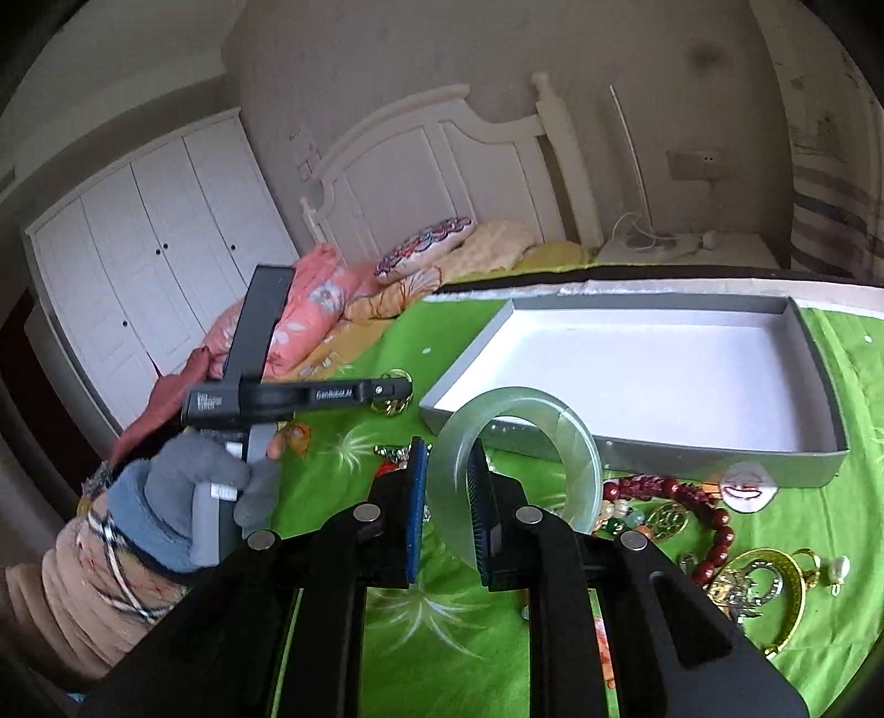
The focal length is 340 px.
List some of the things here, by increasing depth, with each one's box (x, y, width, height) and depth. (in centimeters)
dark red bead bracelet: [602, 475, 133, 110]; 14.9 cm
gray white box: [419, 293, 430, 195]; 19.1 cm
patterned pillow: [375, 217, 100, 68]; 95.5 cm
white wooden headboard: [301, 72, 303, 191]; 112.1 cm
pink floral blanket: [203, 245, 177, 134]; 114.3 cm

